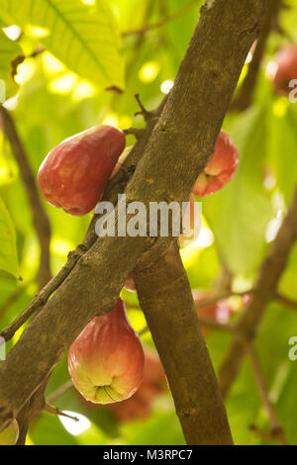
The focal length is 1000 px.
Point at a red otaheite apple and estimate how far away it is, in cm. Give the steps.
Location: (107, 358)
Endpoints: (100, 403), (119, 299)
Size in pixels = sqrt((119 - 100)**2 + (403 - 299)**2) = 106 px
Physical size ~ 6.4 cm
Depth = focal length * physical size / size in pixels = 1000 * 6.4 / 106 = 60.4 cm
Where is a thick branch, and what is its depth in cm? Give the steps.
Location: (181, 346)
Endpoints: (153, 251), (211, 443)
Size in pixels = sqrt((211 - 153)**2 + (443 - 251)**2) = 201 px
Physical size ~ 12.0 cm
Depth = focal length * physical size / size in pixels = 1000 * 12.0 / 201 = 59.7 cm
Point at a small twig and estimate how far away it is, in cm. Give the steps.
Location: (265, 399)
Endpoints: (249, 345), (280, 443)
Size in pixels = sqrt((280 - 249)**2 + (443 - 345)**2) = 103 px
Physical size ~ 8.6 cm
Depth = focal length * physical size / size in pixels = 1000 * 8.6 / 103 = 83.5 cm
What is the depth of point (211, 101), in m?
0.582
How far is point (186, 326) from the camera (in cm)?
60.2
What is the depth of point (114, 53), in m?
0.755
